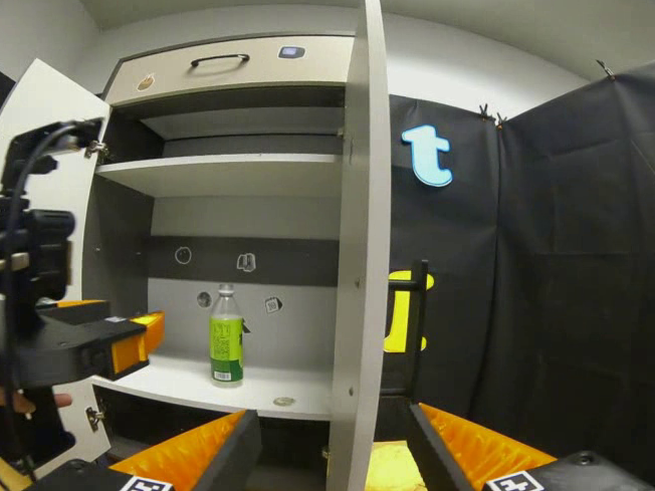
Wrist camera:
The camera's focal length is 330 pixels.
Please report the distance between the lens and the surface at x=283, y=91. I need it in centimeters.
52
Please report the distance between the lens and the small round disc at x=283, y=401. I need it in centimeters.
50
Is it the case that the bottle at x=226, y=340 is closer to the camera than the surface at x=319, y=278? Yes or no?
yes
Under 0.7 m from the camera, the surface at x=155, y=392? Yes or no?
yes
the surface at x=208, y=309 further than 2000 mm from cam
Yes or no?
no
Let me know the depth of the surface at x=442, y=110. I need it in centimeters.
115
